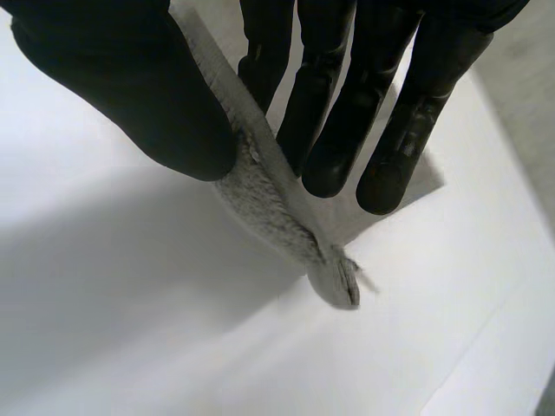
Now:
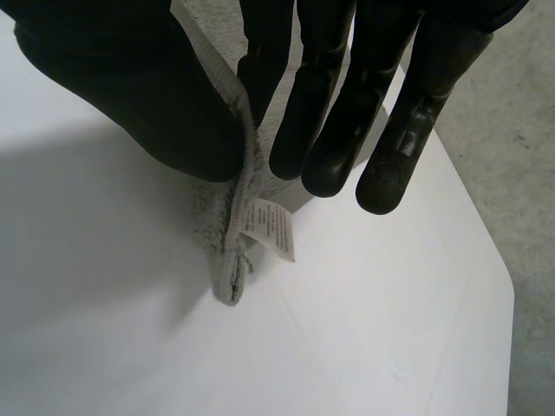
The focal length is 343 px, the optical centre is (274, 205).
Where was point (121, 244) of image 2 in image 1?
[209, 254]
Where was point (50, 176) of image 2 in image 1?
[172, 213]
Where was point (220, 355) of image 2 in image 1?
[265, 327]
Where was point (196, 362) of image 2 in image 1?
[249, 329]
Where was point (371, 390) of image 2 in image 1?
[380, 369]
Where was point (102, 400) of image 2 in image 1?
[196, 342]
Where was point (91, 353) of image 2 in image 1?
[191, 316]
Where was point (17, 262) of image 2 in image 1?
[157, 263]
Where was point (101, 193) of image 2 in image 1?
[198, 222]
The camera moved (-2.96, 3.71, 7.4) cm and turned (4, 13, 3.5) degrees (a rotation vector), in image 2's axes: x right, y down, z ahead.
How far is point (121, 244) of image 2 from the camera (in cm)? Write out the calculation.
Same point in image 1: (209, 254)
Lens distortion: small
Without the rotation = (209, 254) rotated by (-4, -13, -3.5) degrees = (126, 290)
Shift in y = 290 - 244 = 46 px
Pixels from centre = 290 - 205 = 85 px
Depth = (focal length * move down - pixels from centre * move ahead) / shift = (343 * 3.71 - 85 * 7.4) / 46 = (1272.53 - 629) / 46 = 643.53 / 46 = 14.0 cm
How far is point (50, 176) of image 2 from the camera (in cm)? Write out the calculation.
Same point in image 1: (172, 213)
Lens distortion: small
Without the rotation = (172, 213) rotated by (-4, -13, -3.5) degrees = (80, 249)
Shift in y = 249 - 176 = 73 px
Pixels from centre = 249 - 205 = 44 px
Depth = (focal length * move down - pixels from centre * move ahead) / shift = (343 * 3.71 - 44 * 7.4) / 73 = (1272.53 - 325.6) / 73 = 946.93 / 73 = 13.0 cm
